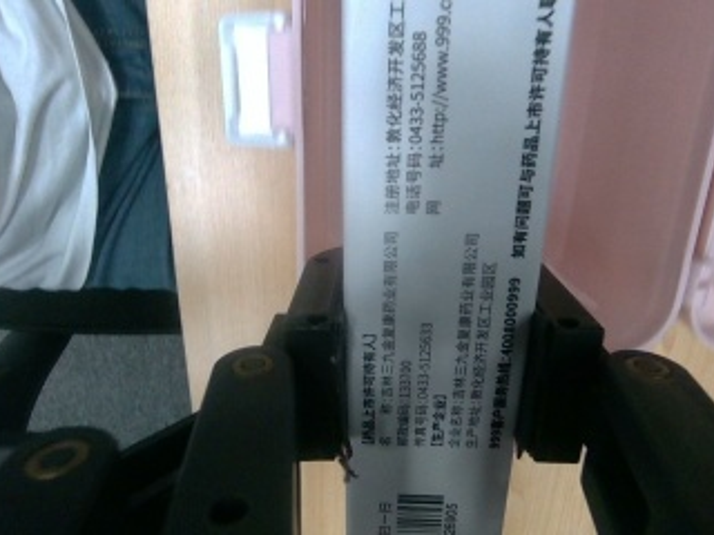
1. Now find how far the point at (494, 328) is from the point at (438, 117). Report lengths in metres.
Approx. 0.035 metres.
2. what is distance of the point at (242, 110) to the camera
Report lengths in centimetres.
Approx. 18.7 centimetres.
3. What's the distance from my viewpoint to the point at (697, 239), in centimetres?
Approx. 19.1 centimetres.
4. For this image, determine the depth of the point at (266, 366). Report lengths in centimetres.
Approx. 7.2 centimetres.
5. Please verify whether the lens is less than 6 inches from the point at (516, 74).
Yes.
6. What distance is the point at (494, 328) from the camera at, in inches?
Approx. 3.1 inches.
